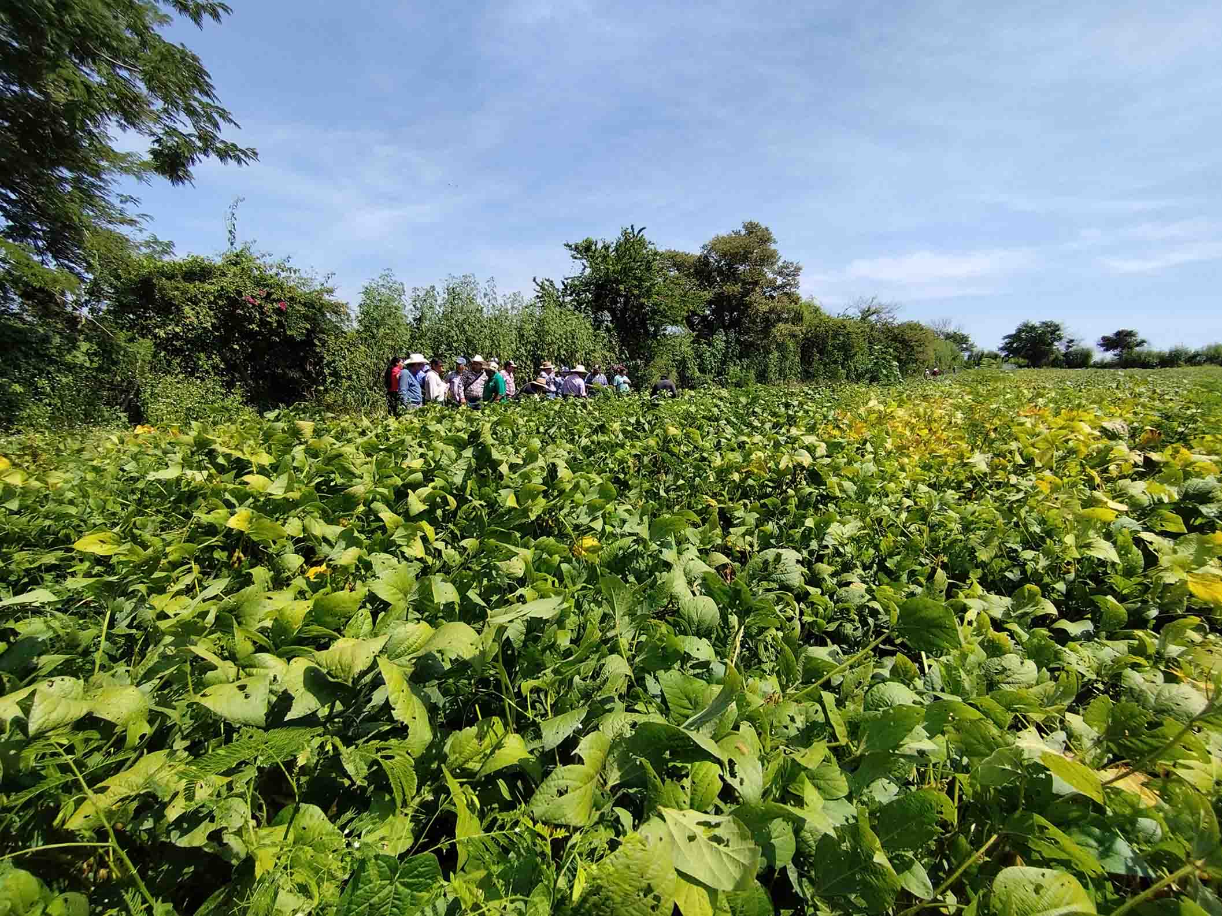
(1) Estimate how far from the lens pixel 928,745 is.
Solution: around 0.641 m
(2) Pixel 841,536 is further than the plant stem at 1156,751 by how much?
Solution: around 0.197 m
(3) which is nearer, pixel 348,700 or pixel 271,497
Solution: pixel 348,700
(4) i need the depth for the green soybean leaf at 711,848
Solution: around 0.602 m
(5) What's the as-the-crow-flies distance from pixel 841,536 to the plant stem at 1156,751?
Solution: around 0.357 m
